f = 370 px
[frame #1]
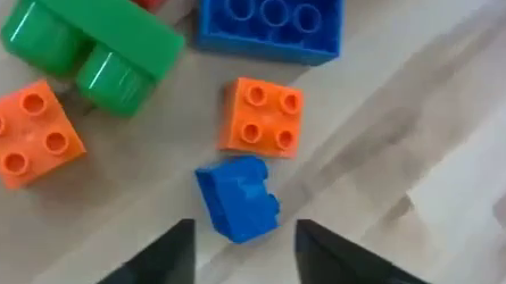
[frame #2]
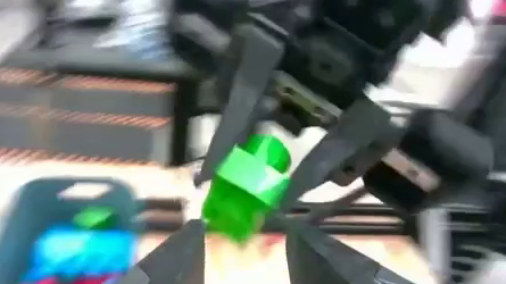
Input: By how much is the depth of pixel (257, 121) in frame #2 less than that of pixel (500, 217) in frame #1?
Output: 0.061 m
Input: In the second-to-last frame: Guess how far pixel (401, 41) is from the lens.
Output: approx. 0.219 m
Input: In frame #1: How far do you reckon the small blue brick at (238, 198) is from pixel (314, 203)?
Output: approx. 0.060 m
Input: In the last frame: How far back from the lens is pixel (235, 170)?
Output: approx. 0.147 m
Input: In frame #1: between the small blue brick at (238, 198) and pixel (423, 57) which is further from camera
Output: pixel (423, 57)
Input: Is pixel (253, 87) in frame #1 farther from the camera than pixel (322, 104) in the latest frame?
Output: nope
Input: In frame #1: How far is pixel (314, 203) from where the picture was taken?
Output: approx. 0.194 m
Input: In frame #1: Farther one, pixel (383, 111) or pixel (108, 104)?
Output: pixel (383, 111)
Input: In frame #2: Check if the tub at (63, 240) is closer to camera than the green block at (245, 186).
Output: nope
